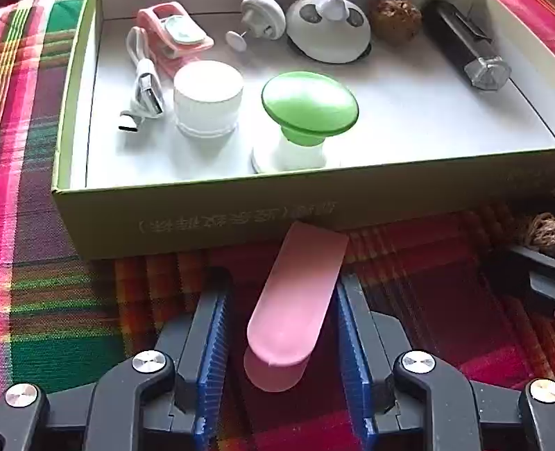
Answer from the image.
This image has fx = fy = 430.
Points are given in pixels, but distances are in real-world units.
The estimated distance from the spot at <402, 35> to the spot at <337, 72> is 5.1 cm.
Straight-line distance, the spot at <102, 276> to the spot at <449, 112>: 17.4 cm.
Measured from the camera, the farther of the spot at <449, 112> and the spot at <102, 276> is the spot at <449, 112>.
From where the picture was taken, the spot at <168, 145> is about 15.6 cm away.
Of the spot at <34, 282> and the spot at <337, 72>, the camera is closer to the spot at <34, 282>.
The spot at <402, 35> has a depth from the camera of 21.1 cm.
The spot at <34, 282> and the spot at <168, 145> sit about 7.1 cm from each other.
